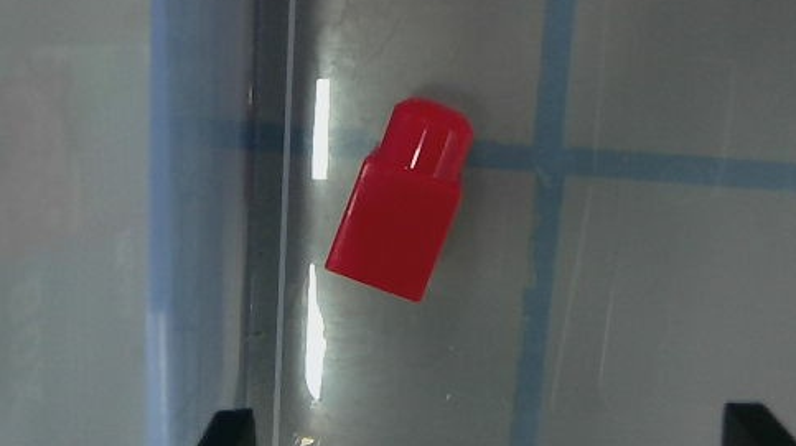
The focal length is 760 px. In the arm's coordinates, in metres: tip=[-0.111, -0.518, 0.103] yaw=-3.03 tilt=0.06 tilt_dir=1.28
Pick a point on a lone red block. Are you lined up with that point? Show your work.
Lone red block: at (399, 203)
Where the gripper would land: (467, 266)
Error right in the image: about -0.022 m
Error up in the image: about 0.031 m
Image right, in the arm's axes = (cos(yaw), sin(yaw)) = (cos(-3.03), sin(-3.03)) = (-0.994, -0.111)
Image up, in the arm's axes = (-sin(yaw), cos(yaw)) = (0.111, -0.994)
Move = error right * image right + error up * image up = -0.022 * (-0.994, -0.111) + 0.031 * (0.111, -0.994) = (0.025, -0.028) m
New position = tip + move = (-0.111, -0.518) + (0.025, -0.028) = (-0.086, -0.546) m
Length of the move = sqrt(0.025^2 + (-0.028)^2) = 0.038 m
Lined up (within 0.02 m)? 0.038 >= 0.02, so no
